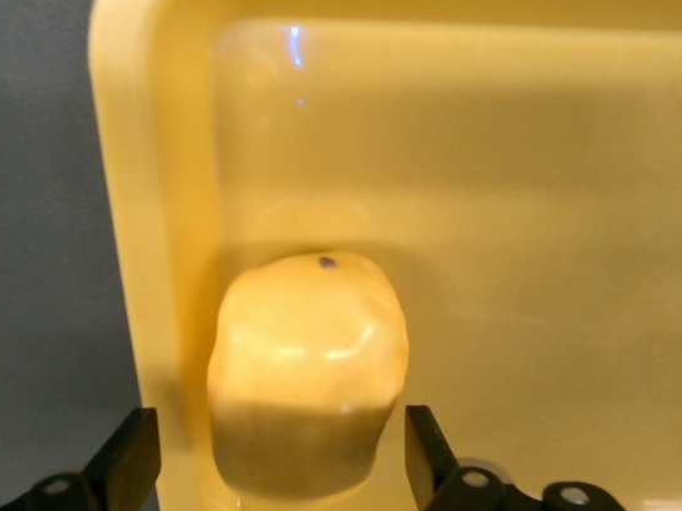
> How far away from the viewer does the orange-yellow tray located at [511, 142] sit?
149 mm from the camera.
> 30 mm wide hole, the yellow-tan potato located at [308, 368] pass or not
(yes/no)
No.
> Say the depth of the yellow-tan potato located at [308, 368].
Looks like 131 mm.
